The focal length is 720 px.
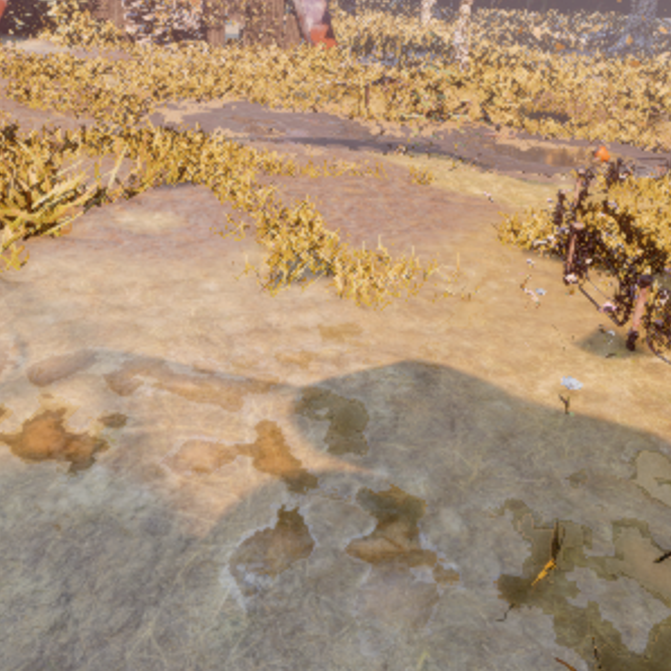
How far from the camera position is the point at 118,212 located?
1145 centimetres

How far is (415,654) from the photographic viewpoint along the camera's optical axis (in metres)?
4.75

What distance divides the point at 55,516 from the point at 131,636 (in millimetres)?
1297

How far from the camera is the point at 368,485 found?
6.15 meters

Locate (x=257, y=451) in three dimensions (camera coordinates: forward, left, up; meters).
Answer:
(6.48, 0.62, -0.94)

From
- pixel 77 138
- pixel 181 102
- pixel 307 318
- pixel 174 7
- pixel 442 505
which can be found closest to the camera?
pixel 442 505

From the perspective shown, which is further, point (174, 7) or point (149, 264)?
point (174, 7)

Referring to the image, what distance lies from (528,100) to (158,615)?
25379 mm

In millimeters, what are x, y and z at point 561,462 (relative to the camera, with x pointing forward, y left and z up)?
(6558, -2076, -1119)

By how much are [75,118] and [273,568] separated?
1588 cm

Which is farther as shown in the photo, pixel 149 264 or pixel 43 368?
pixel 149 264

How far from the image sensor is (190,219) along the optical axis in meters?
11.4

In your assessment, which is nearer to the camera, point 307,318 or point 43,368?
point 43,368

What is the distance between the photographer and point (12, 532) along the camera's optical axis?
219 inches

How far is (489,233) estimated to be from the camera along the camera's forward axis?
39.9 ft

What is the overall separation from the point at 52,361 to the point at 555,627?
532cm

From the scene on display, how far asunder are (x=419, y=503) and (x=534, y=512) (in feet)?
3.08

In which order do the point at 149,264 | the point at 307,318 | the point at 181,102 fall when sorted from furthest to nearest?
the point at 181,102 → the point at 149,264 → the point at 307,318

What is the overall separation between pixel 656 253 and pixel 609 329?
10.3ft

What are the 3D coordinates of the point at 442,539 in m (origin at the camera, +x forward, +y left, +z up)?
(5.64, -0.84, -1.49)

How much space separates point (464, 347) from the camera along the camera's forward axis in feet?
27.6

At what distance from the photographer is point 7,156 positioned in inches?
525

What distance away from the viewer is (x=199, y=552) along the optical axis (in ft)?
17.9
